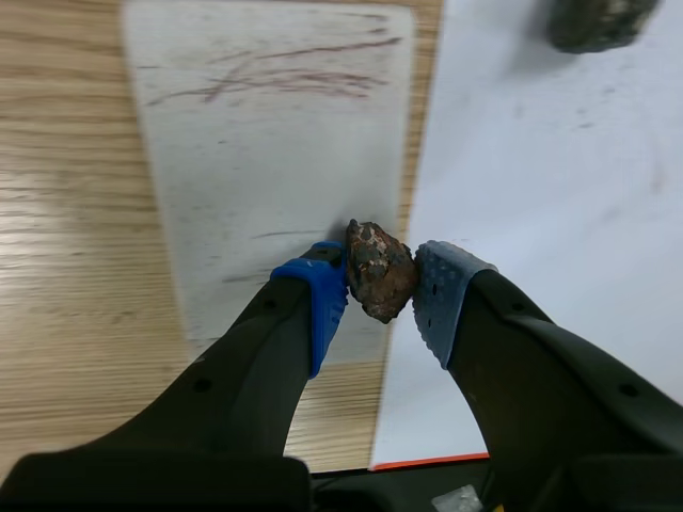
Q: Work out how far the mineral at (379, 270) is from the camera's viewpoint. Report lengths in m.
A: 0.123 meters
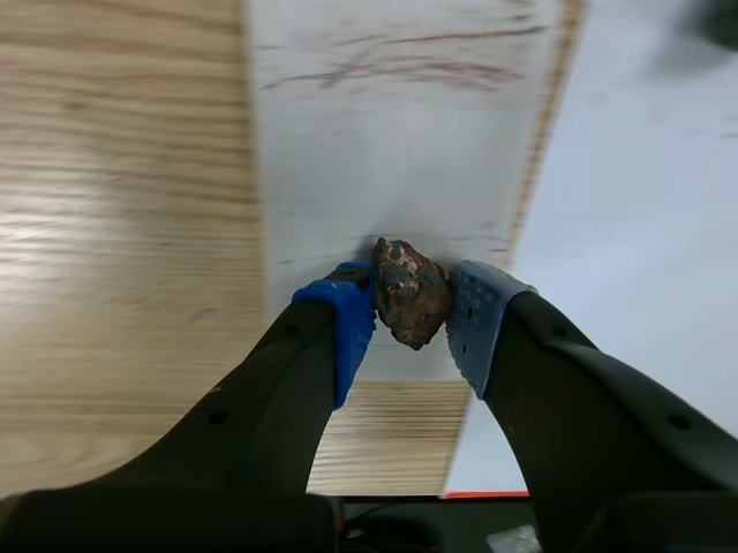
Q: Work out how far the white streak plate at (381, 173) is from the camera's viewpoint. Report lengths in m.
A: 0.100 meters
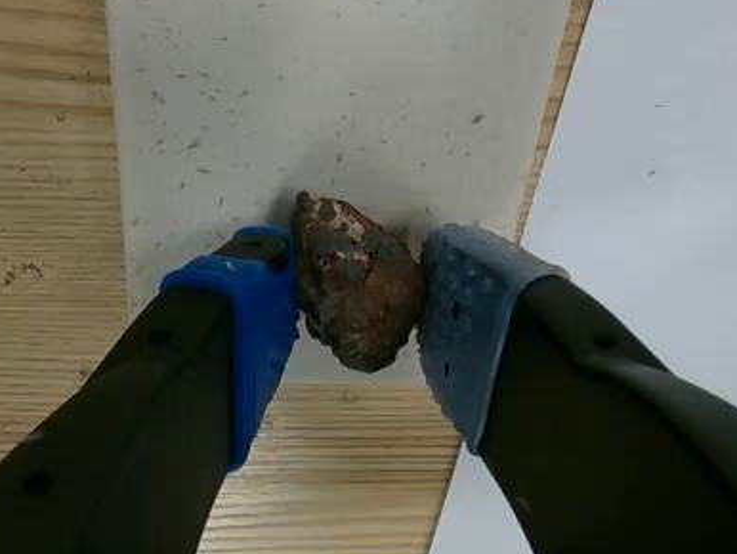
Q: Work out how far the mineral at (354, 281) is from the camera's viewpoint. Report lengths in m.
A: 0.125 meters
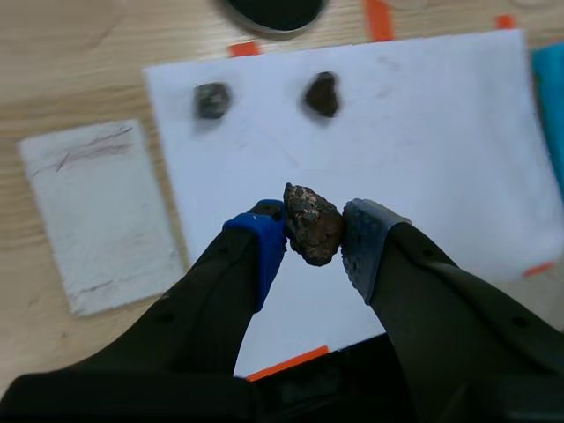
Q: Work out how far the surface at (344, 229) is from the camera's viewpoint. Report lengths in m.
A: 0.135 meters
